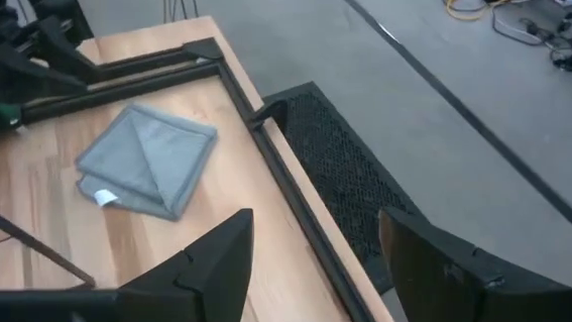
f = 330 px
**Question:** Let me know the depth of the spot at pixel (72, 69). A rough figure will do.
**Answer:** 0.4 metres

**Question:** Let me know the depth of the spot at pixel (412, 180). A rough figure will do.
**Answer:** 1.5 metres

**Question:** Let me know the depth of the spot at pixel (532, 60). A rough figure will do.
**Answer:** 2.2 metres

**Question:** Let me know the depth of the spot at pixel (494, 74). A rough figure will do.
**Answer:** 2.0 metres

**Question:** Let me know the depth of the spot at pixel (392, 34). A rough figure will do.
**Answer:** 2.2 metres

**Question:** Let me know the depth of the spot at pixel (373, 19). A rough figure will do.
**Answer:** 2.3 metres

